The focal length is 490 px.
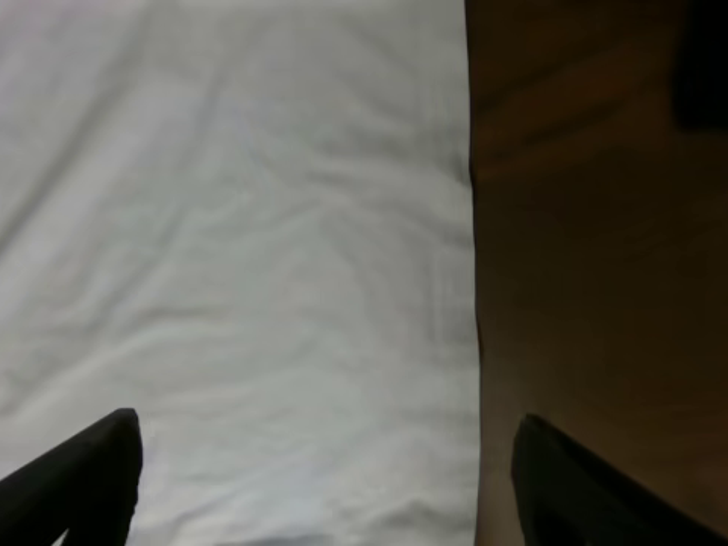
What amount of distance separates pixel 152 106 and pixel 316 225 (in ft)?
0.32

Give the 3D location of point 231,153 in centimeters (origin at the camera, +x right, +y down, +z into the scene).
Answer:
(-6.5, -5.8, 23.6)

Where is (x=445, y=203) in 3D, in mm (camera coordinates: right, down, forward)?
(38, -32, 235)

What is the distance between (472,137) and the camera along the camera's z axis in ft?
0.73

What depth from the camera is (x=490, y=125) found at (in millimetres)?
221

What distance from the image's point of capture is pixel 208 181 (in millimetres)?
242

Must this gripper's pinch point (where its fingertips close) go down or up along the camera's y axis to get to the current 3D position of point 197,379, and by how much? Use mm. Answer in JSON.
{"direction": "down", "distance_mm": 28}

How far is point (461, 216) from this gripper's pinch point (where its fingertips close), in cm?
16.3

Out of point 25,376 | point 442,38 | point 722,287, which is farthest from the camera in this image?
point 25,376

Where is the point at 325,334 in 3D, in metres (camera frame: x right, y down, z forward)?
(-0.021, 0.033, 0.264)

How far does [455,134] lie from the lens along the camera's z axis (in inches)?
8.81

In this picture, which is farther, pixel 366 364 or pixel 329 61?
pixel 366 364

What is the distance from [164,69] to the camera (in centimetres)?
22.6

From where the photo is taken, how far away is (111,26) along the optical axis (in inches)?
8.73

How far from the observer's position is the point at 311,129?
9.00 inches

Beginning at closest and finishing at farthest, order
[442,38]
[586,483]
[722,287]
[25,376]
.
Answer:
[586,483] → [442,38] → [722,287] → [25,376]

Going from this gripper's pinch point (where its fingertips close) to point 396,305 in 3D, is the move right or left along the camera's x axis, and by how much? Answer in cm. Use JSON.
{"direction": "right", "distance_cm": 2.4}

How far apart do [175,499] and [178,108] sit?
0.814 ft

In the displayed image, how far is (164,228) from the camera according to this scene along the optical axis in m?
0.25

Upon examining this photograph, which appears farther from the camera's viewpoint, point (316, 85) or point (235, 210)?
point (235, 210)

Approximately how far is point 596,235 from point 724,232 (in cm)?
5.2

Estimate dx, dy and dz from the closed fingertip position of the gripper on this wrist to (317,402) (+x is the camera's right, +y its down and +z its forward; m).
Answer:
(-0.019, 0.039, 0.184)

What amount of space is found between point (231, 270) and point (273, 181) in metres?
0.05

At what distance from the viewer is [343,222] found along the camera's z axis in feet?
0.79

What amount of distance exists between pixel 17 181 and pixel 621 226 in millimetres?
307

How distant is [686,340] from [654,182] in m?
0.08
